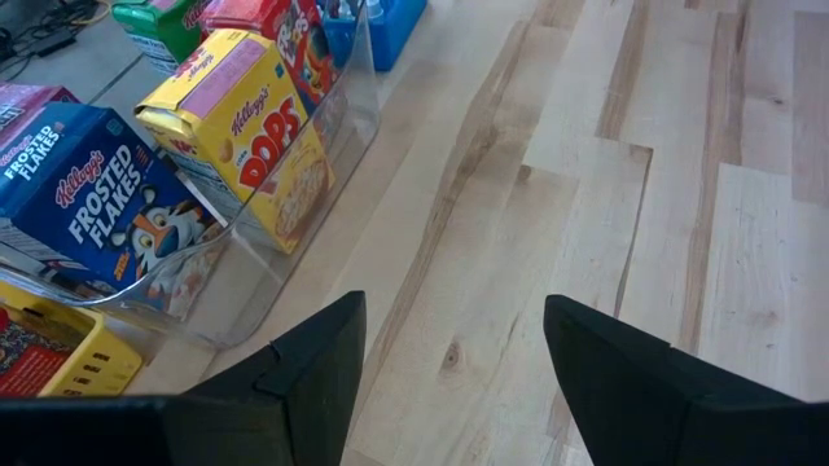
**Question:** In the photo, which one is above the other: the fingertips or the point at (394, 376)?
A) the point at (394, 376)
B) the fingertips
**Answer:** B

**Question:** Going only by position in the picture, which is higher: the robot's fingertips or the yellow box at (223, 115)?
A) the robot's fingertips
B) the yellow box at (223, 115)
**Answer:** B

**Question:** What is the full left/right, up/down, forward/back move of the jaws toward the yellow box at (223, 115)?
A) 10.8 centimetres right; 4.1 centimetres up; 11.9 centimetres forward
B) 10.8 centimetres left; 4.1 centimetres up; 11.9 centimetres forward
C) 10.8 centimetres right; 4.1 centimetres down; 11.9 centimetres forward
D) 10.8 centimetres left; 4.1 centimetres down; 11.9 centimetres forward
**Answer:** B

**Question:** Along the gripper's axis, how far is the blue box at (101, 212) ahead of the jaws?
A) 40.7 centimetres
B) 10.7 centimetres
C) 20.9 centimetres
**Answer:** B

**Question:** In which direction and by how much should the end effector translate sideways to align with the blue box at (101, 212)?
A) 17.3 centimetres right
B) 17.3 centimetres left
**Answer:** B

